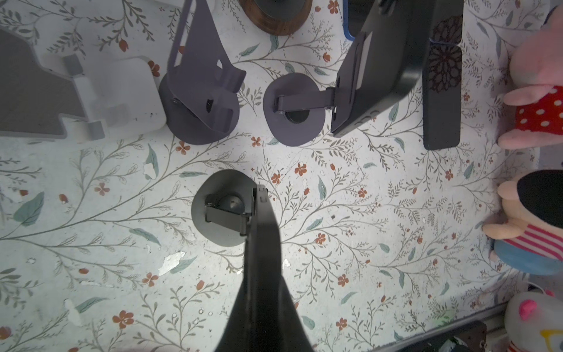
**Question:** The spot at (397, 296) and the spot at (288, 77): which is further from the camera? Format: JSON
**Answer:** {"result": "spot at (397, 296)"}

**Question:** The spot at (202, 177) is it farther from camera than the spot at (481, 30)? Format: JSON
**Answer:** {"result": false}

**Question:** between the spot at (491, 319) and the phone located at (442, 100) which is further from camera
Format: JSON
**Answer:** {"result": "spot at (491, 319)"}

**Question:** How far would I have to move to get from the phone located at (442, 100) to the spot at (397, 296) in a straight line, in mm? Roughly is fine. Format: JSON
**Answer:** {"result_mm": 303}

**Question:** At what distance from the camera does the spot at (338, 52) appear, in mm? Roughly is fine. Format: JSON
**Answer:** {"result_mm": 261}

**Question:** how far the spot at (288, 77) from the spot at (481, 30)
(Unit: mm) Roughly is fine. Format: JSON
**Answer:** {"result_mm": 366}

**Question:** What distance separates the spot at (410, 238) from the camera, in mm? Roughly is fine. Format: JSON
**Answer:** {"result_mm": 320}

